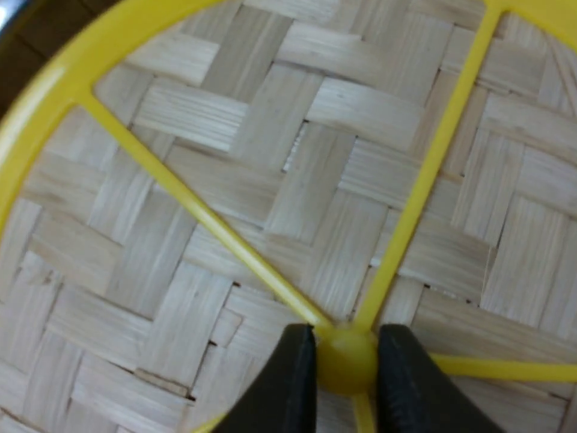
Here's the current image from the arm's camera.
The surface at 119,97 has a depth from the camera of 15.1 cm.
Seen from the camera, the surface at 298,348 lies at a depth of 10.2 cm.
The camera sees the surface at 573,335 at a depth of 12.2 cm.
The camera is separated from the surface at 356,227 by 13.2 cm.
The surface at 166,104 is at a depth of 14.7 cm.
